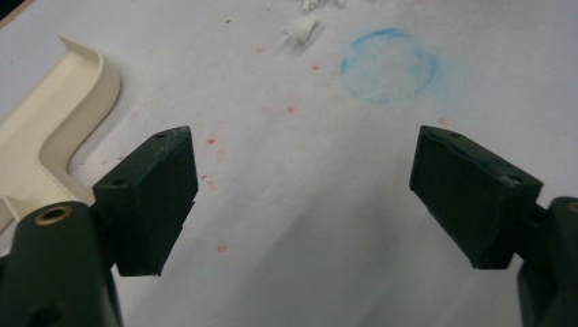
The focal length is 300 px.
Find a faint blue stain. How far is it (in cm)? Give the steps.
Location: (387, 66)
Edge pixels: (342, 77), (432, 53)
Size in the image = sqrt((432 - 342)**2 + (77 - 53)**2) = 93 px
Actual size ~ 4.5 cm
Depth = focal length * actual size / size in the image = 300 * 4.5 / 93 = 14.5 cm
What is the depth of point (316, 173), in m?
0.133
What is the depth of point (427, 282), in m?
0.103
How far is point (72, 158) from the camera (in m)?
0.185
